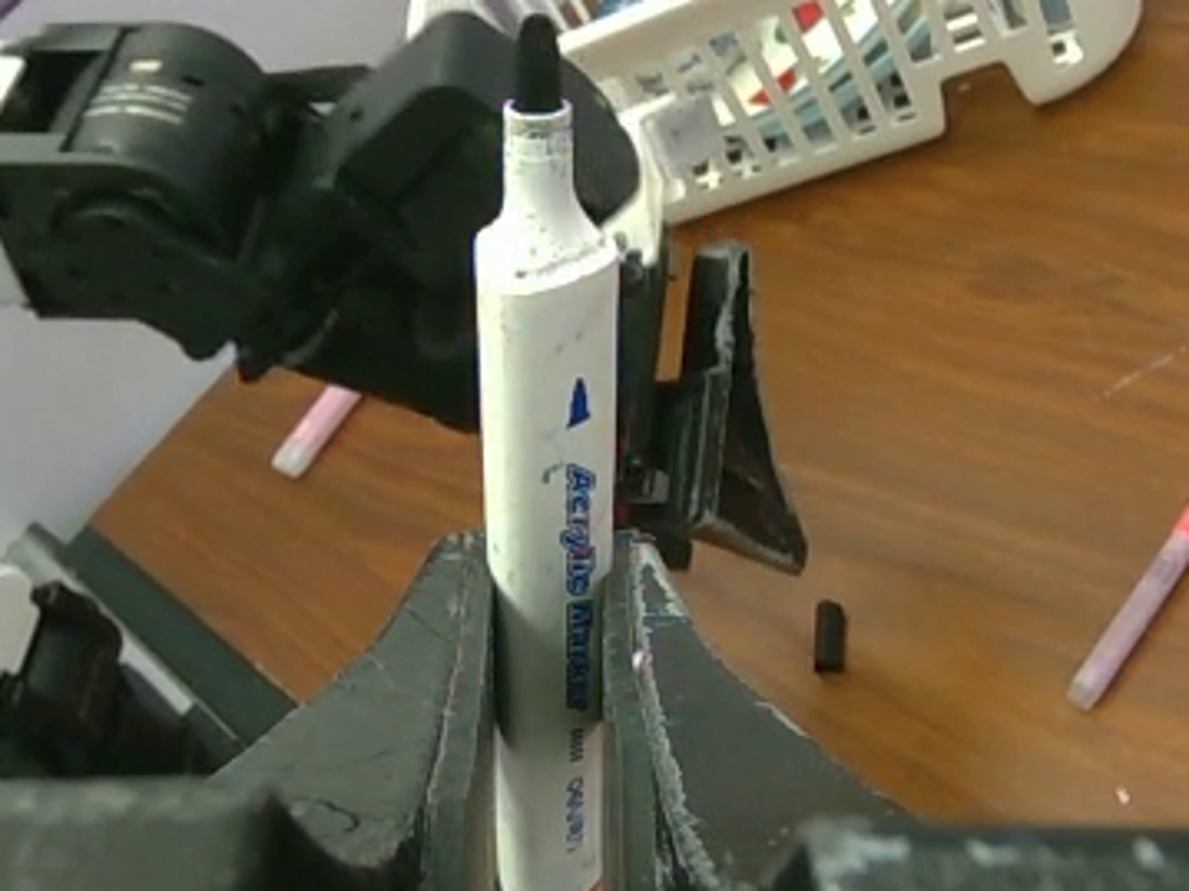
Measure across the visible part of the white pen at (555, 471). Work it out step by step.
Real size ≈ 1.2 cm
Edge pixels: (485, 471), (614, 471)
Apparent size = 614 − 485 = 129 px
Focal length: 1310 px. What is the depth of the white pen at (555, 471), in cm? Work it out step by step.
Depth = focal length × real size / apparent size = 1310 × 1.2 / 129 = 12.2 cm
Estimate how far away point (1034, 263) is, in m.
0.64
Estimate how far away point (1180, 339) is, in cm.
56.9
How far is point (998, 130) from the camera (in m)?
0.70
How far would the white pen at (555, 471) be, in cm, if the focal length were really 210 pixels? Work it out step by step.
Depth = focal length × real size / apparent size = 210 × 1.2 / 129 = 2.0 cm
